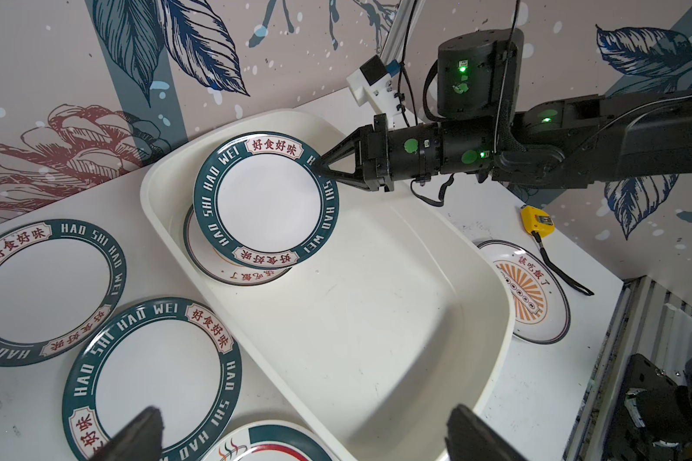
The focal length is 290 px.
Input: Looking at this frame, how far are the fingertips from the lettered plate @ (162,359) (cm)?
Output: 31.0
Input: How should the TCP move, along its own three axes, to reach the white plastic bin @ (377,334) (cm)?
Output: right by 10.5, then down by 20.0, then forward by 26.1
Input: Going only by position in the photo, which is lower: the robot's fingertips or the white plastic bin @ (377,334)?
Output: the robot's fingertips
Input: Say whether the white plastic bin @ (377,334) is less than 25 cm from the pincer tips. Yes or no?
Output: no
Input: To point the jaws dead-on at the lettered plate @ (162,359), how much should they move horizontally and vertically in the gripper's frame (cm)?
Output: left by 16.7, then down by 17.6
